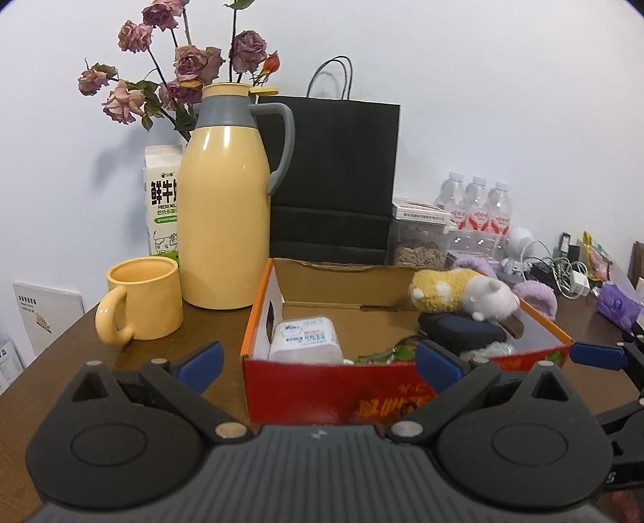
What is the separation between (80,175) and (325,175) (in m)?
0.656

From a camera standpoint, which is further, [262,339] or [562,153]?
[562,153]

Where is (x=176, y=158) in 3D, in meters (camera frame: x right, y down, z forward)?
(-0.245, -0.189, 0.450)

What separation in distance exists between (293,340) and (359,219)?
0.312m

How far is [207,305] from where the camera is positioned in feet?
1.303

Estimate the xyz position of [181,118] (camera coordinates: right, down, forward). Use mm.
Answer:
(-247, -267, 447)

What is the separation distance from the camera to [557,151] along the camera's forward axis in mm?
575

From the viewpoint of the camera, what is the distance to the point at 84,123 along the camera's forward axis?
53.6 cm

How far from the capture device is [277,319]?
36.4 cm

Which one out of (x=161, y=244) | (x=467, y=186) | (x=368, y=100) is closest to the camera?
(x=161, y=244)

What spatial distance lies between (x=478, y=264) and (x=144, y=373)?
50.0 cm

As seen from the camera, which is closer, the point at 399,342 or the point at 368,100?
the point at 399,342

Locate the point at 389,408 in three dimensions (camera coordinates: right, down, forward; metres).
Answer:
(0.057, 0.114, 0.223)

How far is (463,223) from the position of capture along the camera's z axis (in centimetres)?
59.3

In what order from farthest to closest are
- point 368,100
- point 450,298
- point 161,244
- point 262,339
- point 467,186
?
point 467,186 > point 368,100 > point 161,244 > point 450,298 > point 262,339

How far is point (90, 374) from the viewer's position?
2.79 inches

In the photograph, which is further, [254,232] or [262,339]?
[254,232]

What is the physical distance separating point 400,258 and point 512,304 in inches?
10.56

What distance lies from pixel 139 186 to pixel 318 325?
0.585m

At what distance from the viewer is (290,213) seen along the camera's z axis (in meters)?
0.524

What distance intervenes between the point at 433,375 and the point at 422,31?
717 millimetres

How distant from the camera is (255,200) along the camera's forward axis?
386mm

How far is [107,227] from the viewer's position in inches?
24.83
